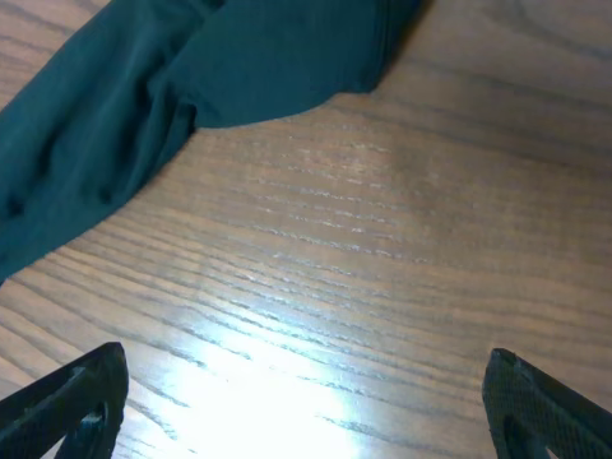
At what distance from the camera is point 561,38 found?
0.18m

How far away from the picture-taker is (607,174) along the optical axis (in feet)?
0.57

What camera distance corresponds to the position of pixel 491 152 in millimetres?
185

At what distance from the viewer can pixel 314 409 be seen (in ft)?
0.67

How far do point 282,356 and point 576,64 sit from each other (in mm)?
189

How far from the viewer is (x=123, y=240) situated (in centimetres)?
23.1

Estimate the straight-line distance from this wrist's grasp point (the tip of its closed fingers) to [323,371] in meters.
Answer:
0.12

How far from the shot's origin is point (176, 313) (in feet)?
0.73

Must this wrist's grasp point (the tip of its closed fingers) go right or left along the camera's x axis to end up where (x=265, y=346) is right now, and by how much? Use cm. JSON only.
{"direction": "left", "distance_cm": 2.0}

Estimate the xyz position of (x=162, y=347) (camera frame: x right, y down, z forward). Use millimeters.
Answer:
(-78, 64, 225)

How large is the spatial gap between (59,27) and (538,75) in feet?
0.85

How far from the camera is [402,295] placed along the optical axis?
19.5cm

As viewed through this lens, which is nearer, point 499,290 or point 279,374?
point 499,290

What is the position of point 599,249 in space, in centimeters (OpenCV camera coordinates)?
(12.5, 0.8, 17.5)

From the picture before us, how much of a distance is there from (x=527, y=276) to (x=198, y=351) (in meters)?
0.17

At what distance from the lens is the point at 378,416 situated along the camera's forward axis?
198 mm

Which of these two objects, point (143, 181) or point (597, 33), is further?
point (143, 181)

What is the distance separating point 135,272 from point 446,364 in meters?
0.17

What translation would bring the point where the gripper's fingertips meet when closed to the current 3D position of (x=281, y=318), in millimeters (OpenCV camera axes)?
(-12, 10, 114)

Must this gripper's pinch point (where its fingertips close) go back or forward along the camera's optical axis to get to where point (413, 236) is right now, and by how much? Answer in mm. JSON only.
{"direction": "forward", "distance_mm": 98}

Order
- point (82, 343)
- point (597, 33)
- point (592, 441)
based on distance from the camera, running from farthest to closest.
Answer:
1. point (82, 343)
2. point (597, 33)
3. point (592, 441)

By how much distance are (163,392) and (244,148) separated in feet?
0.46

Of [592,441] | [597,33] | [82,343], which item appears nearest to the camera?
[592,441]

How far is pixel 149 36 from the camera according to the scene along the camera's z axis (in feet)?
0.70

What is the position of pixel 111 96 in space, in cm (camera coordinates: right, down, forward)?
(-10.5, -7.2, 22.2)

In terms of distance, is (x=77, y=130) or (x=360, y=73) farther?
(x=77, y=130)

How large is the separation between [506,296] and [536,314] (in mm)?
14
